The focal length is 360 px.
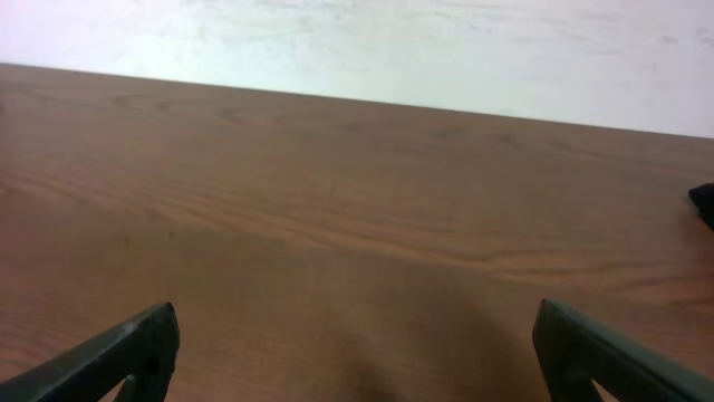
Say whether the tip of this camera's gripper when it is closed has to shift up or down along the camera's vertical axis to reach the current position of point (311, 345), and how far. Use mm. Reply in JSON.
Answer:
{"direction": "down", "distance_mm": 70}

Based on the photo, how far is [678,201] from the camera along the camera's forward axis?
1.340 feet

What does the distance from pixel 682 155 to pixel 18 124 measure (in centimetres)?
93.8

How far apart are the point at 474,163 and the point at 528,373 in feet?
0.898

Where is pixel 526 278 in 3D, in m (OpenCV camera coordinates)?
(0.150, 0.069, 0.314)

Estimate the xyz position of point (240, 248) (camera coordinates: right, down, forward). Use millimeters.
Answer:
(-105, 46, 336)

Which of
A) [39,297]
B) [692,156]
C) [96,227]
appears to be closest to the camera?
[39,297]

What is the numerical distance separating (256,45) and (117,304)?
463mm

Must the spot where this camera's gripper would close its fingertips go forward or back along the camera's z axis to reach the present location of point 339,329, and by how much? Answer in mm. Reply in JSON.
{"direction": "forward", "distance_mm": 177}

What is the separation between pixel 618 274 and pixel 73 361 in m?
0.385

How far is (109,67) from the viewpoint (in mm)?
685

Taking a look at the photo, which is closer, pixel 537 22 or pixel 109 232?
pixel 109 232

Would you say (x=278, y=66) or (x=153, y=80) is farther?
(x=153, y=80)

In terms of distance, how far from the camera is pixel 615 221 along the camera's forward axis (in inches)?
14.85

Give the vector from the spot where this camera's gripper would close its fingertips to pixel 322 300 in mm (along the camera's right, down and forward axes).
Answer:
(-24, 47, 196)

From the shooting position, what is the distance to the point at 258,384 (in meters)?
0.238

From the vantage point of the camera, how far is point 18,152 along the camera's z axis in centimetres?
46.0

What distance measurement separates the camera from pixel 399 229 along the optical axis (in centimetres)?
36.0

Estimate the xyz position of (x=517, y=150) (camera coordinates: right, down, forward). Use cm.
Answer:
(22.4, -6.7, 49.4)

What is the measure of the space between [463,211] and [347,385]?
220 millimetres

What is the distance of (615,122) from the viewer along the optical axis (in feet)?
1.802

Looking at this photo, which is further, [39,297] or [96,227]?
[96,227]

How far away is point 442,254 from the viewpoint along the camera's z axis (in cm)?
33.5

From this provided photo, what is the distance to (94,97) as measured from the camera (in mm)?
604

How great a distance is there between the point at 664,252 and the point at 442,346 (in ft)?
0.829

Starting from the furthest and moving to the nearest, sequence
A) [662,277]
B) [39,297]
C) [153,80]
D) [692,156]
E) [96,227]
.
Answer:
[153,80] > [692,156] > [96,227] > [662,277] > [39,297]

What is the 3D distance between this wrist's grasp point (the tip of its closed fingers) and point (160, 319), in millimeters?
49
